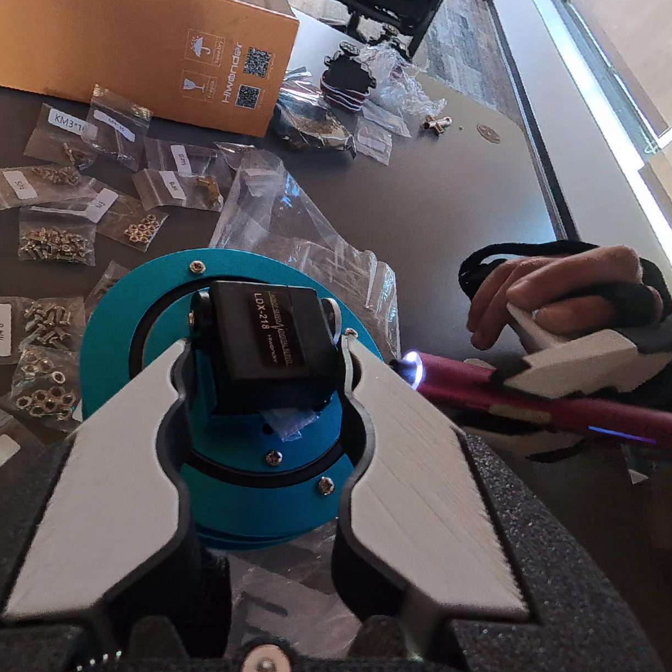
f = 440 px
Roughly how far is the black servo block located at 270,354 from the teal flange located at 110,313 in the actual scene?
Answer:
6.2 cm
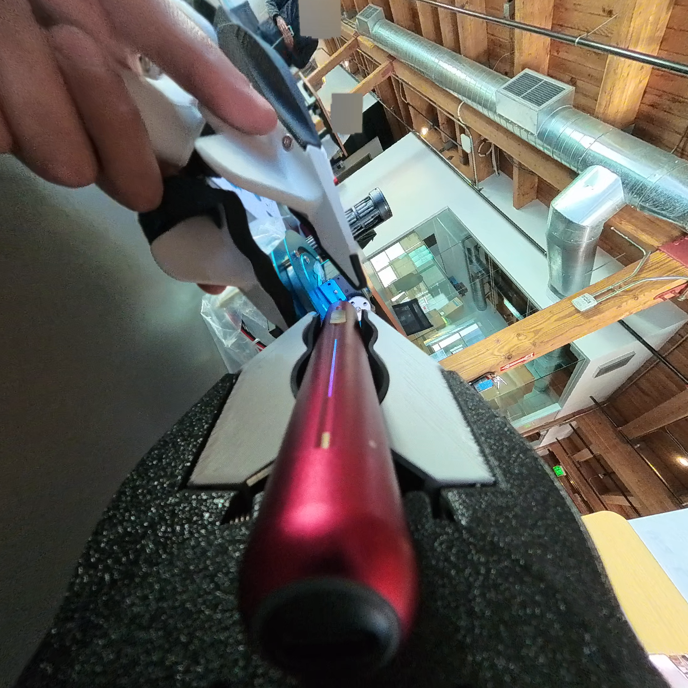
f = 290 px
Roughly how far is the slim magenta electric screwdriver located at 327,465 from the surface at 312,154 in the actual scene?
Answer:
12.8 cm
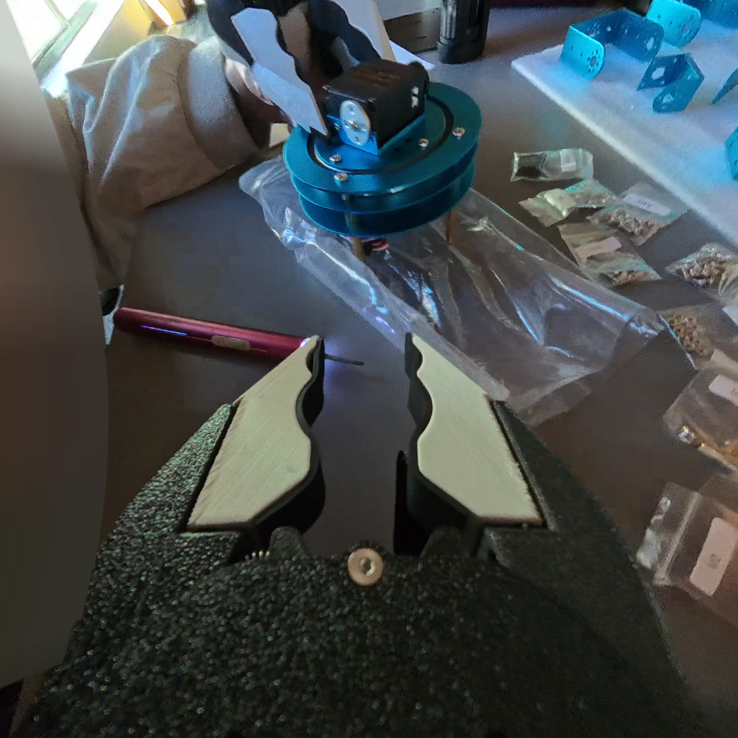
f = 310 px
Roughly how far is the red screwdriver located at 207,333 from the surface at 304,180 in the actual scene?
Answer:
11.8 cm
